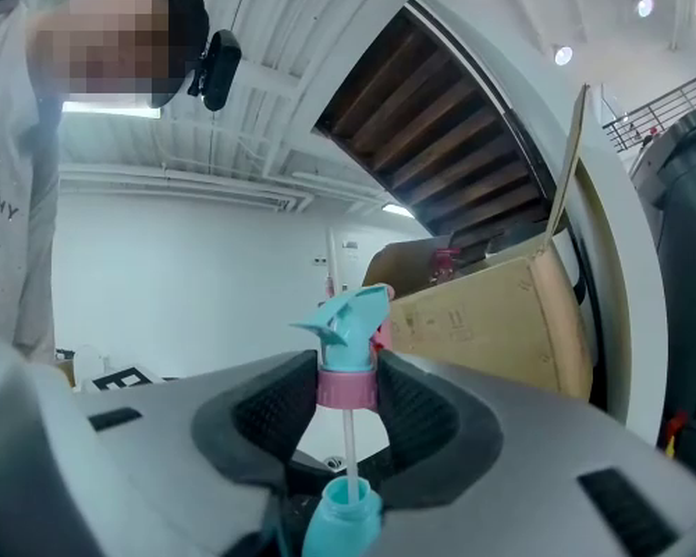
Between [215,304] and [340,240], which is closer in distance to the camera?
[215,304]

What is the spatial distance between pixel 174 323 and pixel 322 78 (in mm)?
2667

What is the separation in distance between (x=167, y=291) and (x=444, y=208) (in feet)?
10.238

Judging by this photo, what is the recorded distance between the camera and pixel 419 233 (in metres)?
4.168

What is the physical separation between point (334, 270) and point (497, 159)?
2.357 metres

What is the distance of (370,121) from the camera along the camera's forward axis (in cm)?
152.1

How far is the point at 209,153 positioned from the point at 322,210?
1734mm

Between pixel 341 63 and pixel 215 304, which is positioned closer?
pixel 341 63

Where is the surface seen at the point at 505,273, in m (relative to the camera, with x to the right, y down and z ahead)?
(0.251, -0.002, 0.290)

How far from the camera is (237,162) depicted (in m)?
2.084

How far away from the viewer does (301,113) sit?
1.370 metres

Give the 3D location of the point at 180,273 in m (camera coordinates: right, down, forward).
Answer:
(-1.862, -0.007, 1.980)

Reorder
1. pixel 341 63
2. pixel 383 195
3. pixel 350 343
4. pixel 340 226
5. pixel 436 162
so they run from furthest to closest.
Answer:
pixel 340 226 → pixel 383 195 → pixel 436 162 → pixel 341 63 → pixel 350 343

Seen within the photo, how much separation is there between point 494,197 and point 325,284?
7.548 feet

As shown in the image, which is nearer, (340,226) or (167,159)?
(167,159)

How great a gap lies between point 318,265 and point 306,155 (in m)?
1.446

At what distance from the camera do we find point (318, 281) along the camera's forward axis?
9.376 ft

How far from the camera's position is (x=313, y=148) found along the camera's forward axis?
70.62 inches

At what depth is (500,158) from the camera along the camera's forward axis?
1331 mm

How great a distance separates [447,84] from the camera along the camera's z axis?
1.075m

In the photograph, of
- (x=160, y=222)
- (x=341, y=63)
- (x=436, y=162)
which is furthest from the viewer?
(x=160, y=222)

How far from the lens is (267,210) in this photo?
2633 mm

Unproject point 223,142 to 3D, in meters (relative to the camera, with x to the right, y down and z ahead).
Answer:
(-1.340, -1.409, 1.753)
